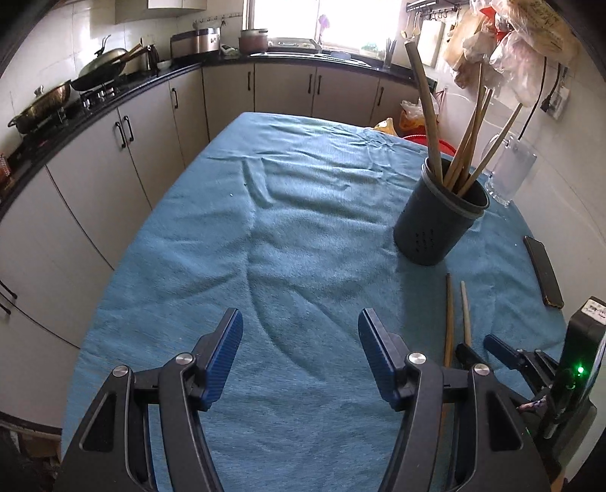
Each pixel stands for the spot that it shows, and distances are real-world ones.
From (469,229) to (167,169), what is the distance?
1356 millimetres

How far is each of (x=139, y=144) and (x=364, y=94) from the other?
1244 mm

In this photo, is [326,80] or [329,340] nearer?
[329,340]

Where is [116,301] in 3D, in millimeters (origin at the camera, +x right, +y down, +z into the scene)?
(-187, 50, 176)

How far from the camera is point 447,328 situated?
0.198 metres

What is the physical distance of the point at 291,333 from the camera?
188 mm

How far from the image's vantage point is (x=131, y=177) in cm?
81.0

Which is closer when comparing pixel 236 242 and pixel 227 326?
pixel 227 326

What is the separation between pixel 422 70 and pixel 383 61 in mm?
1769

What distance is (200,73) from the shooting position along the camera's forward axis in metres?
1.041

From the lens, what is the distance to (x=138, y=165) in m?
0.832

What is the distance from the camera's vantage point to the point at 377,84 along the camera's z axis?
1.043 meters

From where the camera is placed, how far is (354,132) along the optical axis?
0.451 meters

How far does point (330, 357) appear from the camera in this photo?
17.8 centimetres

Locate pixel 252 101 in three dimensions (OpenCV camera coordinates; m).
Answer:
(-0.315, -0.959, 1.239)

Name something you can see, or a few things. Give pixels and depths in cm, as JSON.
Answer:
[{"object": "wrinkled blue cloth", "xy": [303, 235], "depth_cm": 25.5}]

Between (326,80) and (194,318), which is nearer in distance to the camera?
(194,318)

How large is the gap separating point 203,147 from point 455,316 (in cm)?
173.5
